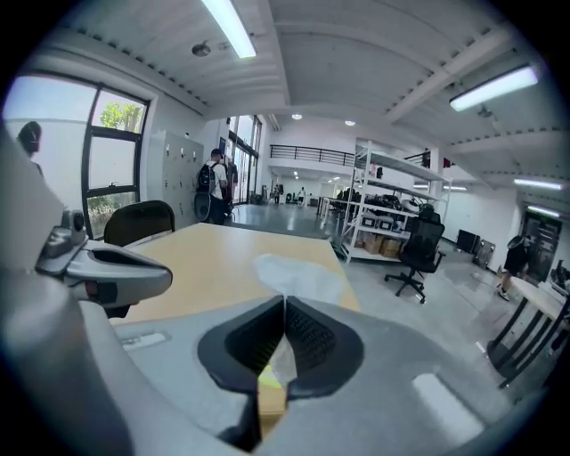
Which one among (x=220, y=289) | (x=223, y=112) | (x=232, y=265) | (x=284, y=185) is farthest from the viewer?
(x=284, y=185)

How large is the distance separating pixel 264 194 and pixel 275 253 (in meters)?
4.84

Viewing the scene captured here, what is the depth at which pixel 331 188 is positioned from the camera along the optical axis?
196.49 inches

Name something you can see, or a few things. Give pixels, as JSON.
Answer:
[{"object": "box", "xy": [269, 386]}, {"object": "tissue", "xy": [298, 277]}]

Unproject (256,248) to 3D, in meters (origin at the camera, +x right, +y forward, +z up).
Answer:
(-0.164, 0.697, -0.103)

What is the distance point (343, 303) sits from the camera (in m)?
0.36

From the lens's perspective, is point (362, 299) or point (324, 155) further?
point (324, 155)

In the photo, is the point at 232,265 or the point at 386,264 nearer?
the point at 232,265

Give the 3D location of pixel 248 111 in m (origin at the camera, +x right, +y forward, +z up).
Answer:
(-0.756, 2.069, 2.260)

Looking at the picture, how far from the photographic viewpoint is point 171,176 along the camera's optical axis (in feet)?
5.00

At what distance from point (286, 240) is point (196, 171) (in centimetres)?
222.2

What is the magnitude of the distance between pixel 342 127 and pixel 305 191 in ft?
9.52

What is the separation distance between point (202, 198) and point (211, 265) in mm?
2106

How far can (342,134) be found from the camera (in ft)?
14.04

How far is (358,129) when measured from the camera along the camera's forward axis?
4.12 metres

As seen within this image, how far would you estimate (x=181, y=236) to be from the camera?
0.69 meters

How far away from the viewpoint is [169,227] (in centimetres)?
68.8

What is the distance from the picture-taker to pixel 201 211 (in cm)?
214.3
